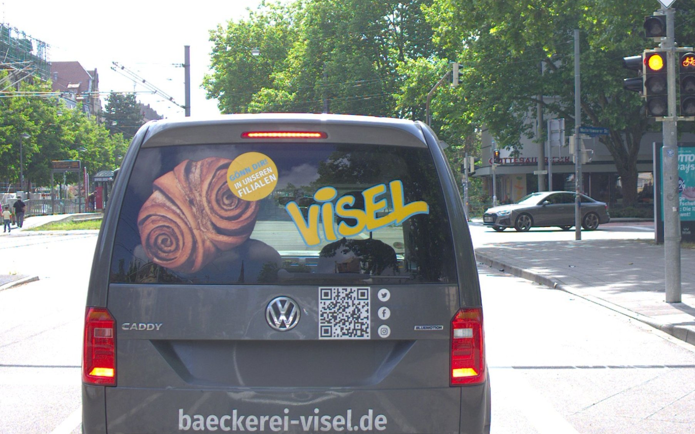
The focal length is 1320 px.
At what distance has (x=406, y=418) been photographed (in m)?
5.02

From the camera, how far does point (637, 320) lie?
50.4ft

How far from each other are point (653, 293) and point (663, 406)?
8.97 metres

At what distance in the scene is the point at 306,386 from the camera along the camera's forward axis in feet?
16.8

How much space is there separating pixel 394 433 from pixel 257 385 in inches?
22.4

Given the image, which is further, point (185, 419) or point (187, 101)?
point (187, 101)

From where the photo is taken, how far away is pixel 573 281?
20671 mm

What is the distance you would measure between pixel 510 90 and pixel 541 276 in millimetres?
48781

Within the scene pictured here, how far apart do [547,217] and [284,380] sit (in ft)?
137

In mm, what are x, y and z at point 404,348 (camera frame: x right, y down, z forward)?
(216, 495, 5005)

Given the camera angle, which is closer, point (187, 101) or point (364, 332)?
point (364, 332)

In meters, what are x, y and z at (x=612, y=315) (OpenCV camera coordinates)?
(3.21, 1.19, 16.01)

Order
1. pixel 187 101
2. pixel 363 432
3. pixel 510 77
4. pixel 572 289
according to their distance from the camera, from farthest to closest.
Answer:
pixel 510 77 → pixel 187 101 → pixel 572 289 → pixel 363 432

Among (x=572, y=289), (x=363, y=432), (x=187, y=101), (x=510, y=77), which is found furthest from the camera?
(x=510, y=77)

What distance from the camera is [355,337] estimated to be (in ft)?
16.4

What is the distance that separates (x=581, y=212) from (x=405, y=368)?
4232 centimetres

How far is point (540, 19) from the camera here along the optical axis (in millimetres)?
42631

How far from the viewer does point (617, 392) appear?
10.2 meters

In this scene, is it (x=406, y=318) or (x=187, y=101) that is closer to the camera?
(x=406, y=318)

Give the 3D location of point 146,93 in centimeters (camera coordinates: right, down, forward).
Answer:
(-889, -543, 5811)

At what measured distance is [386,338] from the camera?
5.02 metres

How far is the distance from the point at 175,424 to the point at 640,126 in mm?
76202

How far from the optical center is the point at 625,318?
50.6 feet
